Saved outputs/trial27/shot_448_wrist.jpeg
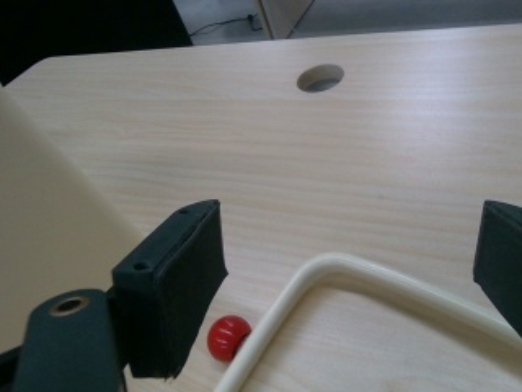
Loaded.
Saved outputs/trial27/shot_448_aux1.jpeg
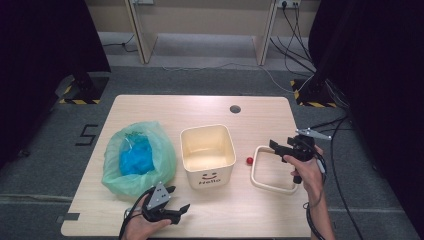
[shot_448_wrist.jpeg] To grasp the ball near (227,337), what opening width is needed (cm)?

1.9cm

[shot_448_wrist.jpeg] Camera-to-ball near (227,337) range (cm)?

19.5cm

